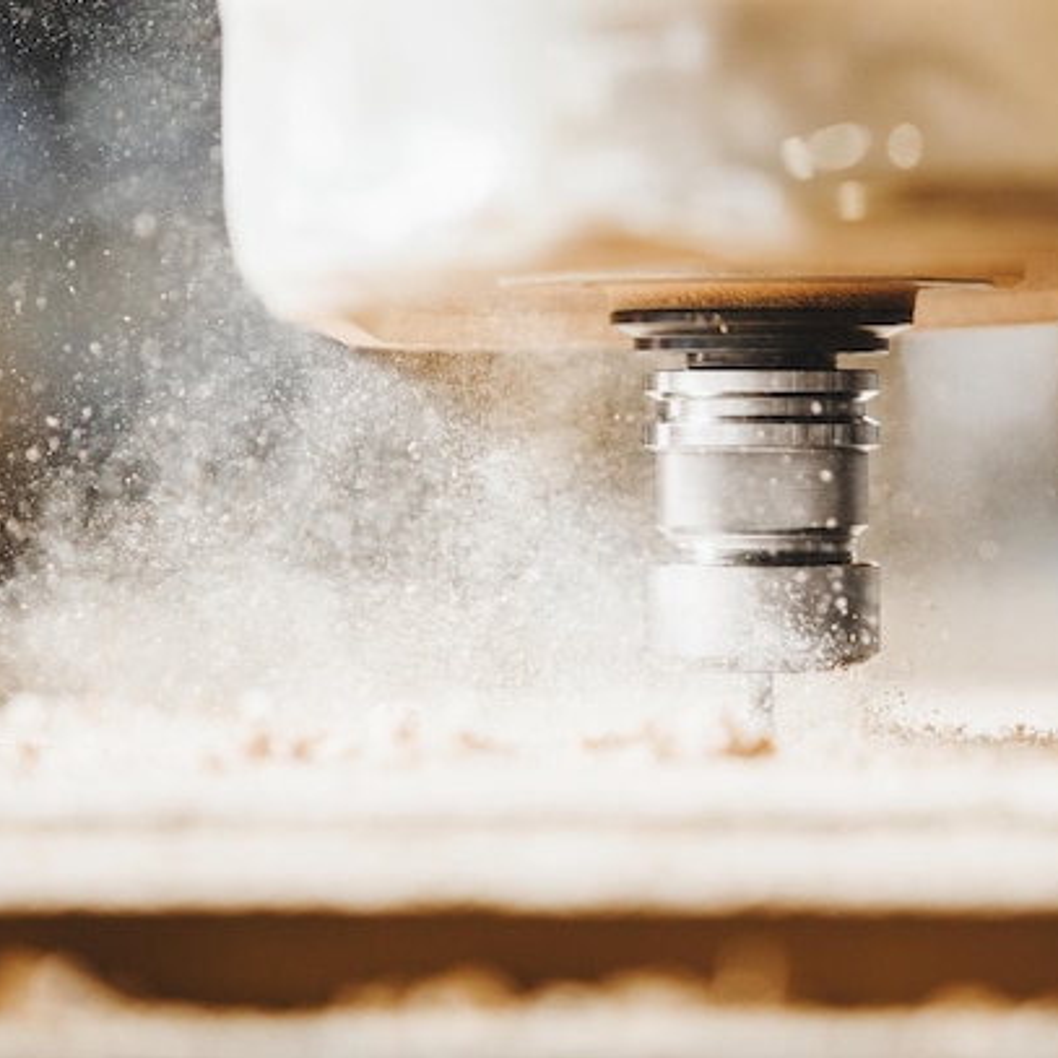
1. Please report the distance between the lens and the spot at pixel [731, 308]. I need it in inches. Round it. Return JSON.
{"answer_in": 26}
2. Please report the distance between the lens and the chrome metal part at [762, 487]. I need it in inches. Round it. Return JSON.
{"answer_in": 26}
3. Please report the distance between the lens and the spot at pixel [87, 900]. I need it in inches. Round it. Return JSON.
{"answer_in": 20}
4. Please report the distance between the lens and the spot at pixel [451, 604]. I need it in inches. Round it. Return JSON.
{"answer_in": 32}
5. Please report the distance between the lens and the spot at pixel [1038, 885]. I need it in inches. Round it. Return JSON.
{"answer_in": 20}
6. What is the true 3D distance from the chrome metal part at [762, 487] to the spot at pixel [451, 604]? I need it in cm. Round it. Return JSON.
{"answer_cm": 17}
